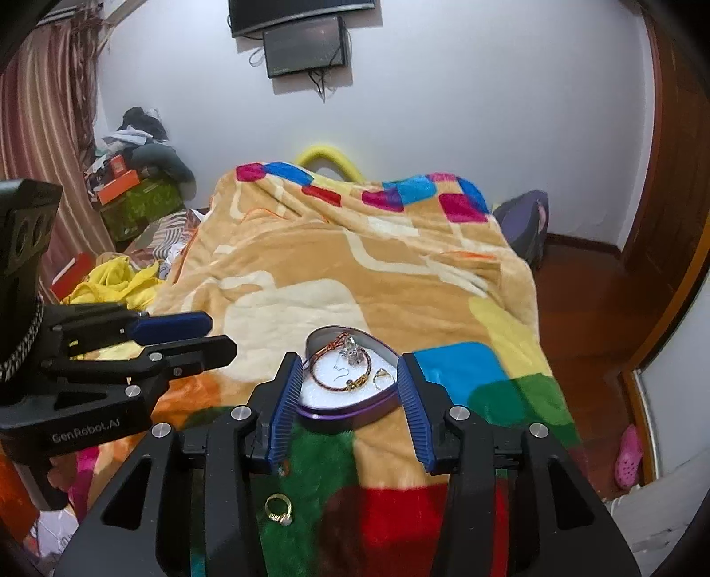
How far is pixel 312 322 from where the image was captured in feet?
1.02

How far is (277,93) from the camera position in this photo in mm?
1103

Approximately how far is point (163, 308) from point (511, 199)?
1.58m

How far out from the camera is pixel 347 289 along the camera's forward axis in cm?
34.0

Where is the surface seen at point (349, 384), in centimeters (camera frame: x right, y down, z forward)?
(0.3, 7.5, 21.9)

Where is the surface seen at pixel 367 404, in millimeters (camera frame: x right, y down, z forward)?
(16, 82, 193)

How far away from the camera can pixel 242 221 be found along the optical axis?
59.0 centimetres

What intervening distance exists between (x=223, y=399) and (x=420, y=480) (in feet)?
0.62

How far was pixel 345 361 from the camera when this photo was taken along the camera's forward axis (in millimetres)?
248

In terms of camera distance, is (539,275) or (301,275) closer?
(301,275)

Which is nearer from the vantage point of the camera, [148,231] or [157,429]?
[157,429]

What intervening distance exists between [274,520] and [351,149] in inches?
56.89

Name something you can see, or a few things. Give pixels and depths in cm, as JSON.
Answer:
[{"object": "blanket", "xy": [337, 266], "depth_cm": 35.9}]

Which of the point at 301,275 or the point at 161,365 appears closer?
the point at 161,365

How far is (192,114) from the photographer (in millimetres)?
1193

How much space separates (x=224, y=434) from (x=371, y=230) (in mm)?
547

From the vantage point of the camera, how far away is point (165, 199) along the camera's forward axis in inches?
55.58

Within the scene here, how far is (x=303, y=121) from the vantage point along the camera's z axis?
120.0 centimetres
